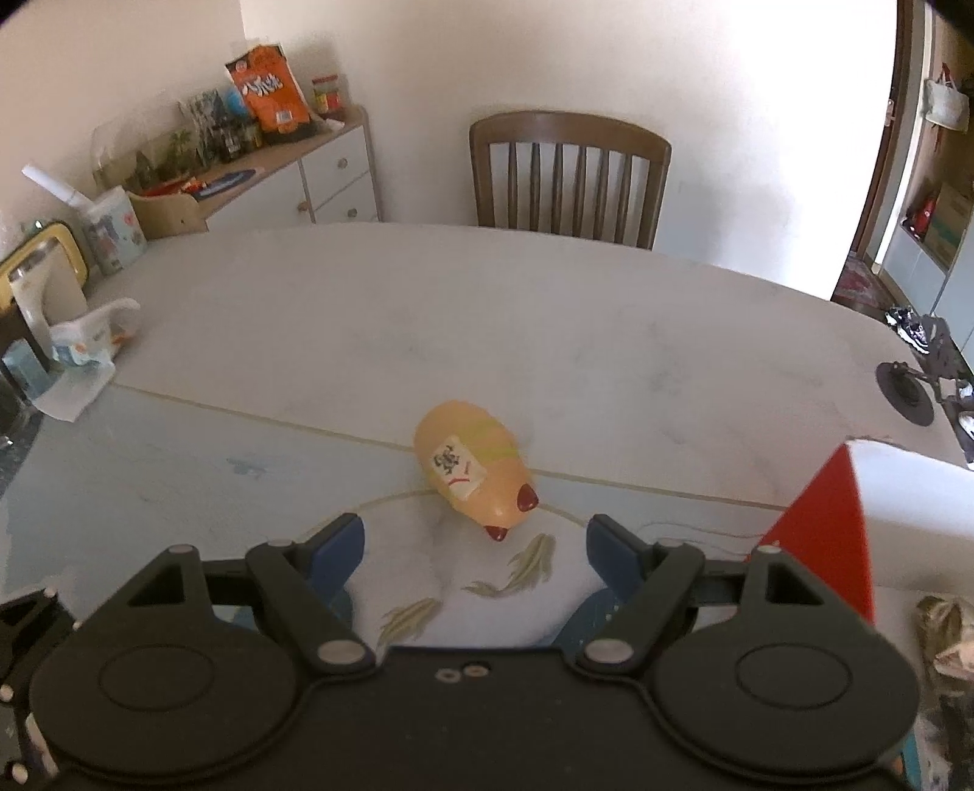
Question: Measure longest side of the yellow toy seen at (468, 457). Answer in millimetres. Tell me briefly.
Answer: I'd put the yellow toy seen at (468, 457) at 74mm.

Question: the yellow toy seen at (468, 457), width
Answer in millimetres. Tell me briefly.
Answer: roughly 46mm

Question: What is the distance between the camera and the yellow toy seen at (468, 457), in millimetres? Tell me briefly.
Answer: The depth is 217mm.

